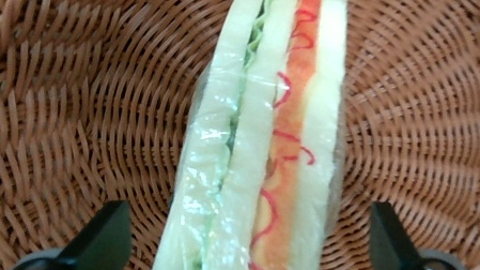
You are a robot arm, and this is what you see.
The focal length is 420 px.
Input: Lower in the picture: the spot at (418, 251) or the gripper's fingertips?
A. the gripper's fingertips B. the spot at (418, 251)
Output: B.
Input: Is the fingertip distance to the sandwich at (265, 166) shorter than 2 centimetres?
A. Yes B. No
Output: B.
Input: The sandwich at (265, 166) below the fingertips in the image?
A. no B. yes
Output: A.
